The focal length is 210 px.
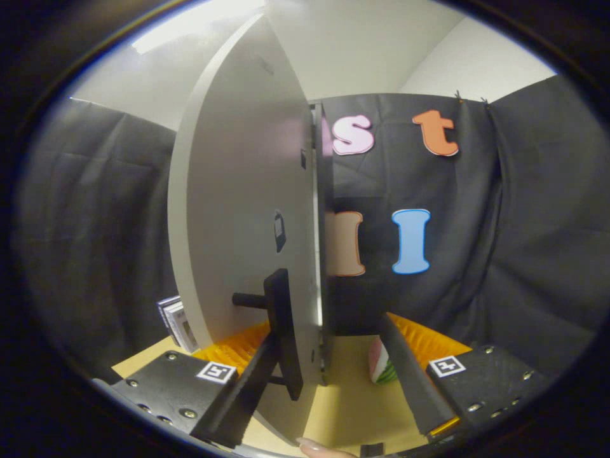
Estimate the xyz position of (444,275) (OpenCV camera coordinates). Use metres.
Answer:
(0.561, 0.213, 0.688)

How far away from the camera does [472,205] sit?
2.000 feet

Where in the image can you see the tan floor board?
(351,394)

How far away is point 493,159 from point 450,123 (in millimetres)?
248

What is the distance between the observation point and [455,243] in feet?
2.167

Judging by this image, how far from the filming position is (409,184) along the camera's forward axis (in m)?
0.707

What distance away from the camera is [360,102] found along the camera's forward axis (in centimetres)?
73.9

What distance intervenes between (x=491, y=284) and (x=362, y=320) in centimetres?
61.7

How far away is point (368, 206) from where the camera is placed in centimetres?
77.1

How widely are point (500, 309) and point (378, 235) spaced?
0.666 metres

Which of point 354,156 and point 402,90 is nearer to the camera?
point 354,156

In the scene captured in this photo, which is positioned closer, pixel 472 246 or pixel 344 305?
pixel 472 246

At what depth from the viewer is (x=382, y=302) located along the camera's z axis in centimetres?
79.4

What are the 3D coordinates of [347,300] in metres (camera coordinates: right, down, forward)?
(0.178, 0.357, 0.842)

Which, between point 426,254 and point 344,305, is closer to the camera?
point 426,254

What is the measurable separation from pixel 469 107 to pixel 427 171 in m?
0.455

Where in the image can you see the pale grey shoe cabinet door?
(236, 210)

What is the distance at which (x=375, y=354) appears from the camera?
547 mm

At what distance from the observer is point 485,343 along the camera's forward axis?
523 millimetres
